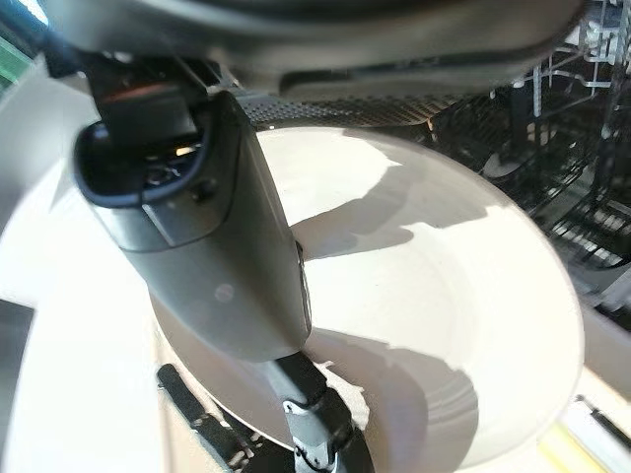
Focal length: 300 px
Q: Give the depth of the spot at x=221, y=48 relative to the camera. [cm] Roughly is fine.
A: 5 centimetres
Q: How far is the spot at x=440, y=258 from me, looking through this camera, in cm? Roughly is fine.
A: 12 centimetres
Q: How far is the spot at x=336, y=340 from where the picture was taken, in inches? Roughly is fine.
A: 6 inches
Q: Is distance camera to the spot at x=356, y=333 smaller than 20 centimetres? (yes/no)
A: yes
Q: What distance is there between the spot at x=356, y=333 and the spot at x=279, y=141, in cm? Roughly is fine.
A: 10 centimetres
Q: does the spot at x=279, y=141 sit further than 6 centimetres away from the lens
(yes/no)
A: yes
